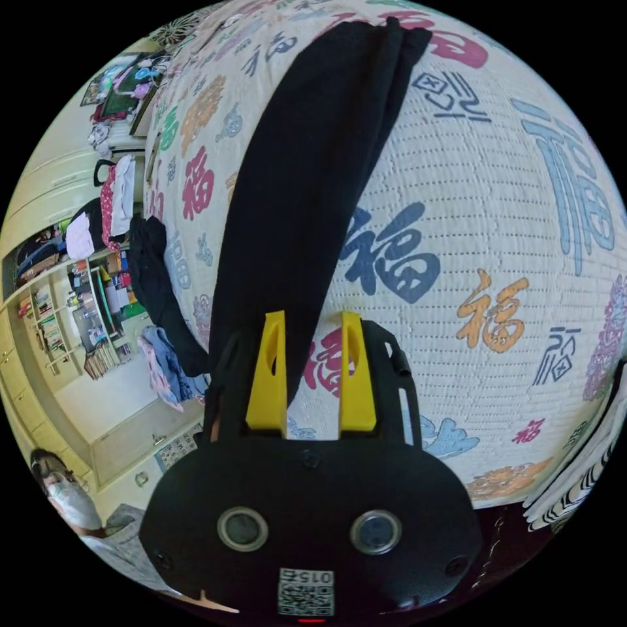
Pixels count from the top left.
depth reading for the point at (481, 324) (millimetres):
104
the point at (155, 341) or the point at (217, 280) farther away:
point at (155, 341)
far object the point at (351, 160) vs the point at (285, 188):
point at (285, 188)
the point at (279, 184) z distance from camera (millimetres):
138
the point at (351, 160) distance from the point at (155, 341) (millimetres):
555
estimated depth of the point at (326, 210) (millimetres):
128
